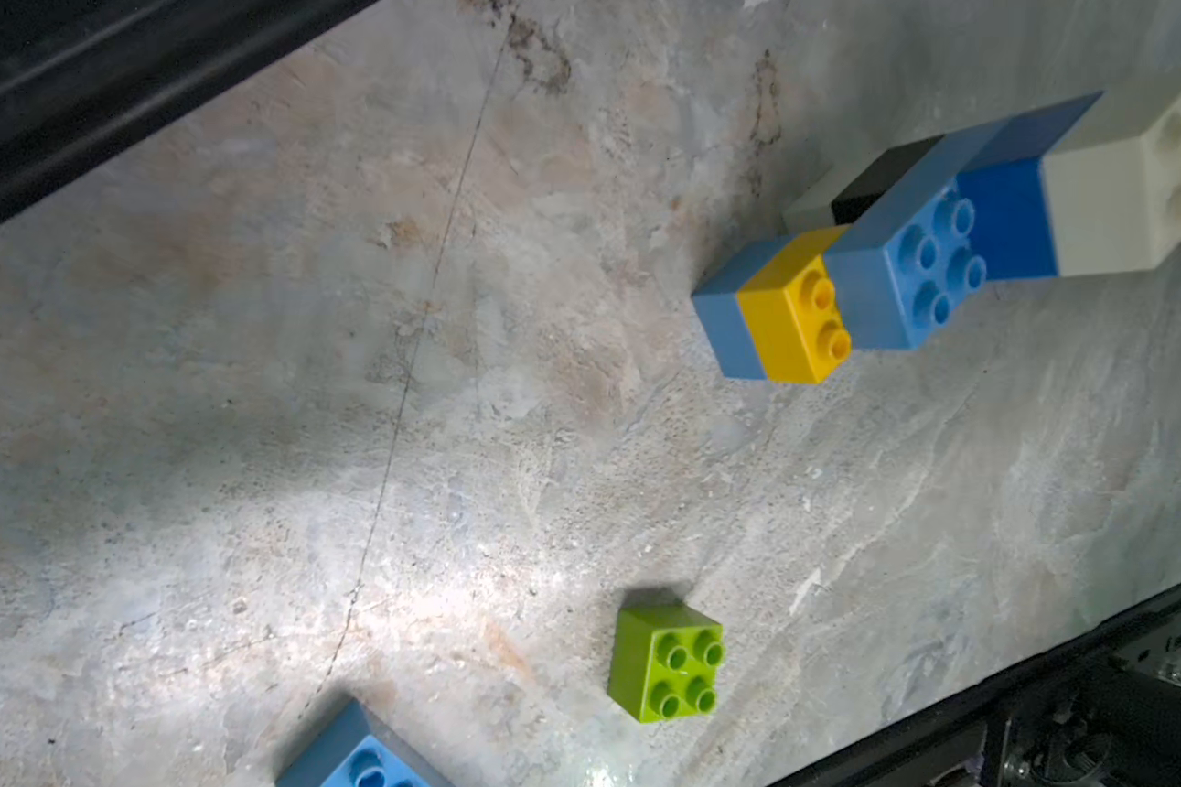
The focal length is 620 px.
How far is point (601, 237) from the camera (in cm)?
18.9
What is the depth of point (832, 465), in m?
0.252
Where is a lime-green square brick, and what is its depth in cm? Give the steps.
Position in the image: (666, 638)
Endpoints: (614, 656), (716, 671)
Apparent size = √((716 − 614)² + (671 − 656)²) = 103 px
Real size ≈ 3.6 cm
Distance = focal length × real size / apparent size = 620 × 3.6 / 103 = 21.7 cm
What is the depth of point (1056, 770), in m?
0.353
